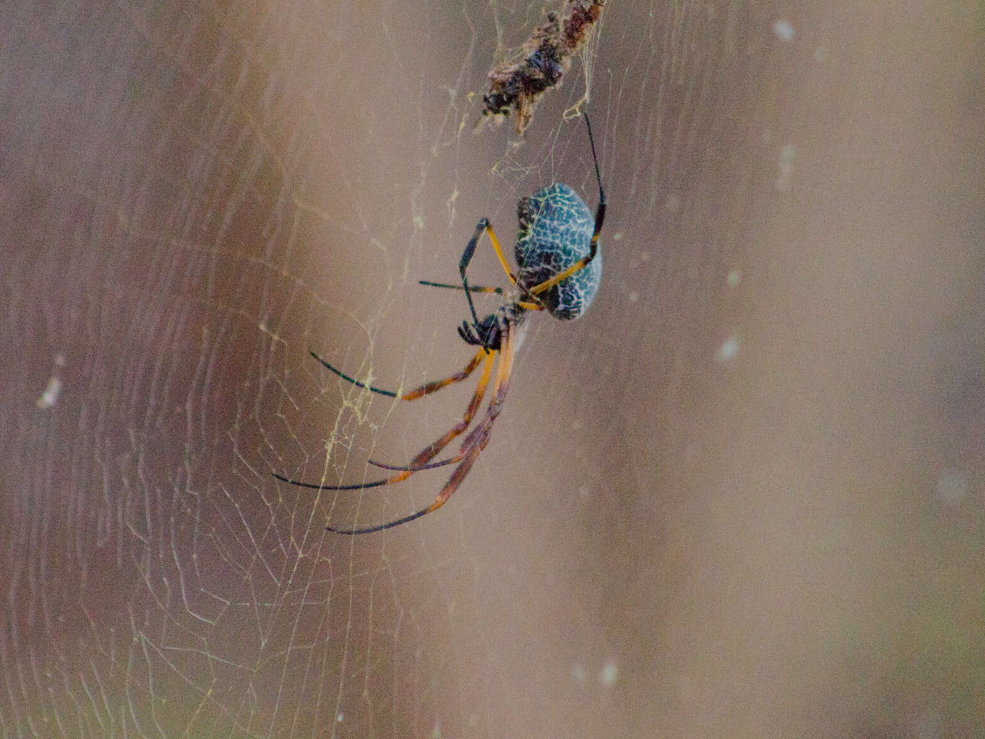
1. From the camera, how far is the spider at (496, 333)? Answer in cm. Answer in a sentence.
The spider at (496, 333) lies at roughly 12.5 centimetres from the camera.
